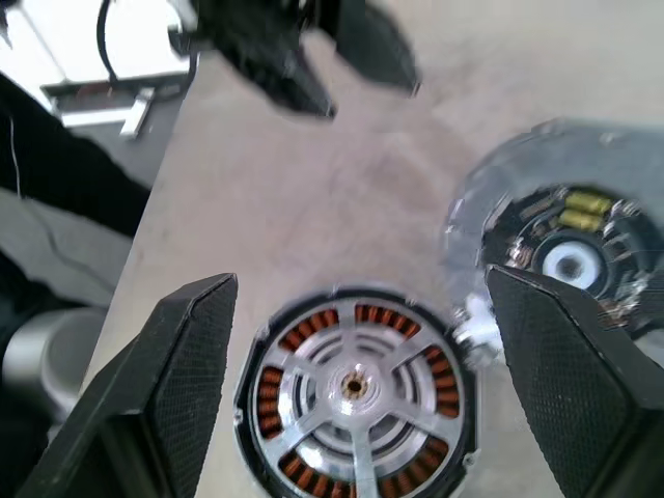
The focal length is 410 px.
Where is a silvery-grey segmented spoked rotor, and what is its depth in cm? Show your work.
Position in the image: (358, 393)
Opposite edges: (252, 397), (464, 397)
Span in the image = 464 − 252 = 212 px
Physical span ≈ 8.1 cm
Distance from the camera = focal length × physical span ÷ span in the image = 410 × 8.1 ÷ 212 = 15.7 cm
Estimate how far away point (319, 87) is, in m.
0.16
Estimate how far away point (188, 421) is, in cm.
7.1
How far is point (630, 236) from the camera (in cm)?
12.4
